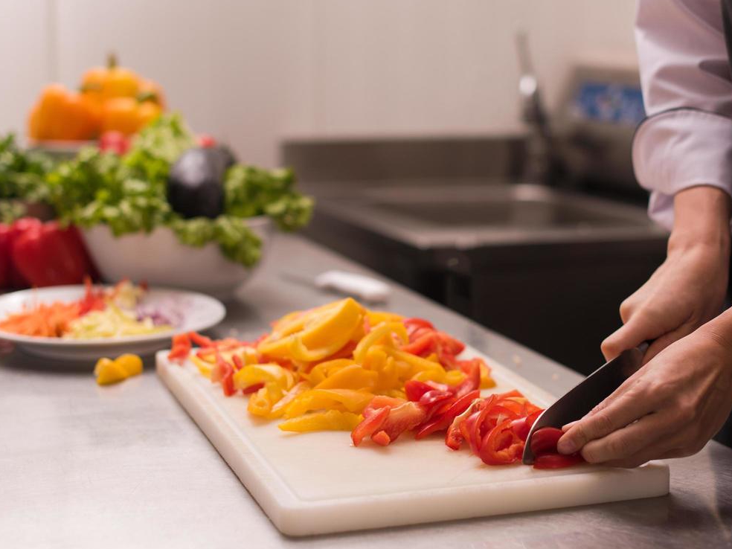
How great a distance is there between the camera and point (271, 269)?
181 centimetres

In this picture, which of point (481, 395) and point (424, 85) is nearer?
point (481, 395)

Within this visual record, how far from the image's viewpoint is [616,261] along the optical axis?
2.09 meters

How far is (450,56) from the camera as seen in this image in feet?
9.17

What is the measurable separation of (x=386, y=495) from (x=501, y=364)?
1.37ft

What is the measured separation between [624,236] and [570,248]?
125mm

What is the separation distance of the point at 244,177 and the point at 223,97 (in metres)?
1.11

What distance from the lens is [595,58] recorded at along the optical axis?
2.74m

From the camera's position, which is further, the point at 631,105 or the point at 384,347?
the point at 631,105

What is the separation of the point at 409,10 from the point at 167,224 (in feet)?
4.65

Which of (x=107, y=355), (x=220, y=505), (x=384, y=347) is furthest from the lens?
(x=107, y=355)

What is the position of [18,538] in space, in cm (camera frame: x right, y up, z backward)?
(-24, -18, -80)

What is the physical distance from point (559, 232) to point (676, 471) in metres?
1.27

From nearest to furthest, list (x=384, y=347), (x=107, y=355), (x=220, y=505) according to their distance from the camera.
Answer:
(x=220, y=505) → (x=384, y=347) → (x=107, y=355)

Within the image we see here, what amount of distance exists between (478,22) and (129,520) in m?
2.17

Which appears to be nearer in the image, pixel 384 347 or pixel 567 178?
pixel 384 347

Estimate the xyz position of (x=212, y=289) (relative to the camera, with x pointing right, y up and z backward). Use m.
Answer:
(-0.21, -0.02, -1.53)

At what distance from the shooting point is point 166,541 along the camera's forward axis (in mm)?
791

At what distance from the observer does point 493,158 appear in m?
2.88

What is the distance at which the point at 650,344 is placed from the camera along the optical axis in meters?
1.03

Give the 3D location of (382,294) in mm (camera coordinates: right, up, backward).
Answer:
(23, -28, -1554)

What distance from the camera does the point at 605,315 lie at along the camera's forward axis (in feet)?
6.89

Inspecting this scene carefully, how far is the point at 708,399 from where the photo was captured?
0.85m
